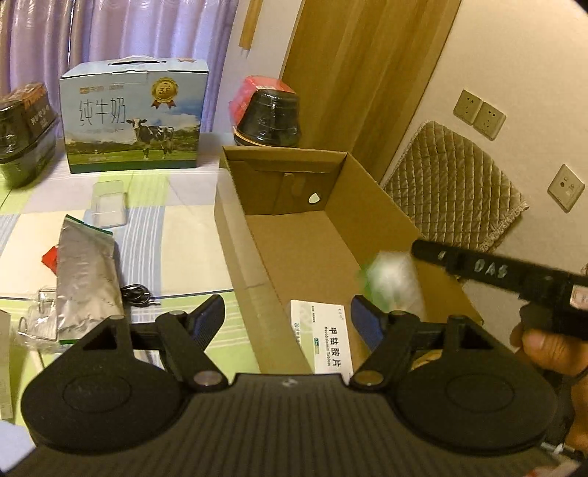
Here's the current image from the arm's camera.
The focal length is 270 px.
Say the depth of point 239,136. 47.4cm
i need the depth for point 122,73 32.6cm
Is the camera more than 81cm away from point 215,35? Yep
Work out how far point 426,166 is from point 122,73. 79.6cm
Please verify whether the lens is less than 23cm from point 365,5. Nope
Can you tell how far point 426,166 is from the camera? 73.6cm
